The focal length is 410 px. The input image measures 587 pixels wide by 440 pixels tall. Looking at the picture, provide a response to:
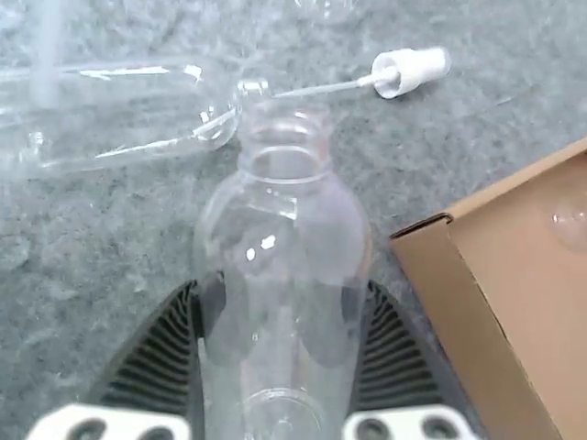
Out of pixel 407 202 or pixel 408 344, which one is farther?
pixel 407 202

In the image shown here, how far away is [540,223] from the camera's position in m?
0.24

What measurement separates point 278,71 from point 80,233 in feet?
0.41

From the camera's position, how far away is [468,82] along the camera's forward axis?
247 mm

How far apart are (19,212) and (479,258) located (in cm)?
22.4

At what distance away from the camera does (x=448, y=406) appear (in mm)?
80

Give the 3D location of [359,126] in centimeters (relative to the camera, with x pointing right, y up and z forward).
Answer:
(3.1, 5.1, 22.4)

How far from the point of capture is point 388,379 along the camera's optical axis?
90mm

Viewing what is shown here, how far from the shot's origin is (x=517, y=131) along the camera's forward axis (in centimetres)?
24.8

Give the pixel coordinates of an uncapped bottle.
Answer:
(276, 203)

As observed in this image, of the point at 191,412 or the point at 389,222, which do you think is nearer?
the point at 191,412

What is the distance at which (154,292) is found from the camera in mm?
181

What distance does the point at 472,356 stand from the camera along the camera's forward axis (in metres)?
0.19

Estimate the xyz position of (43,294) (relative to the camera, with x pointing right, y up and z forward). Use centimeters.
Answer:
(-10.6, -3.1, 17.1)

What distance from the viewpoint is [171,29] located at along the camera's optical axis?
211mm

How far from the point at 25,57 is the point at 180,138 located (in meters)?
0.08

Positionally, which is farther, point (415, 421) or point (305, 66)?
point (305, 66)

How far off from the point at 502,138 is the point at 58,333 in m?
0.25
